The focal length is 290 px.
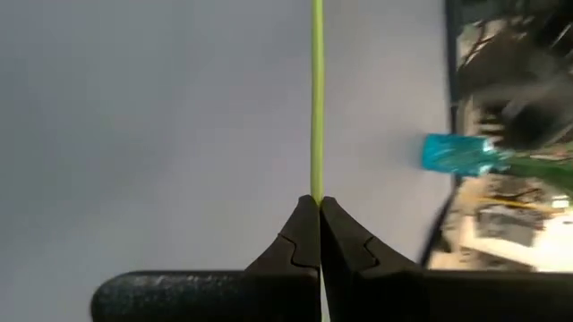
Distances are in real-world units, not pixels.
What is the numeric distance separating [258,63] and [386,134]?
20.6 cm

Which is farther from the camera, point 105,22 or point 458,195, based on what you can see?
point 458,195

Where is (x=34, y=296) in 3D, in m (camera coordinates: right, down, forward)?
(-0.095, 0.050, 0.106)

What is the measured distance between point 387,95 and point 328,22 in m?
0.13

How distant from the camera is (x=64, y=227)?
109 mm

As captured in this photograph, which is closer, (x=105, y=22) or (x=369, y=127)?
(x=105, y=22)

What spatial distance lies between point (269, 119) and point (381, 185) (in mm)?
207

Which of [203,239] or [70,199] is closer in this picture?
[70,199]

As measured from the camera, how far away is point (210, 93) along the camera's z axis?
0.15 meters

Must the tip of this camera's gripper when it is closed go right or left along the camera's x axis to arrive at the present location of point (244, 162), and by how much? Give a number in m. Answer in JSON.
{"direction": "left", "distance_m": 0.038}

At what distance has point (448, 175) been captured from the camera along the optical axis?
593 mm

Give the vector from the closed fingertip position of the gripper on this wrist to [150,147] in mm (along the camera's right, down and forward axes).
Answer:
(-73, -25, 20)

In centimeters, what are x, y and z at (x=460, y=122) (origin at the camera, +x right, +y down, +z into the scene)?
(32.7, -7.7, 55.1)

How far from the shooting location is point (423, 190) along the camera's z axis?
476mm

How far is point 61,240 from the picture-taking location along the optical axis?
0.11 meters

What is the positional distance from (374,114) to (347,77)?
0.07 meters

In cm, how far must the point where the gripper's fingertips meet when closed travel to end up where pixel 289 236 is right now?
3.8

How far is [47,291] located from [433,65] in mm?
468

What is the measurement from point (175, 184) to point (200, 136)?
2.7 cm

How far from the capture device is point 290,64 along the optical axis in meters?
0.19

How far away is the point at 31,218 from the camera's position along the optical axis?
4.00 inches

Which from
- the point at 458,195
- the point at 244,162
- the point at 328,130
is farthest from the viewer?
the point at 458,195

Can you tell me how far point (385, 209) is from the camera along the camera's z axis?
36.2 cm

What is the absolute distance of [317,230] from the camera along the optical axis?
77 millimetres

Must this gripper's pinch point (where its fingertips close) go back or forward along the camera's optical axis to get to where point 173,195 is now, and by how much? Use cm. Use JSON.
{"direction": "forward", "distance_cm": 3.3}

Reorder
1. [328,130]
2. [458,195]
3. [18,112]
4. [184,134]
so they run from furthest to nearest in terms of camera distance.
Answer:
1. [458,195]
2. [328,130]
3. [184,134]
4. [18,112]

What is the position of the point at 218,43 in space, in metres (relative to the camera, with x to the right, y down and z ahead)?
(-0.037, -0.061, 0.147)
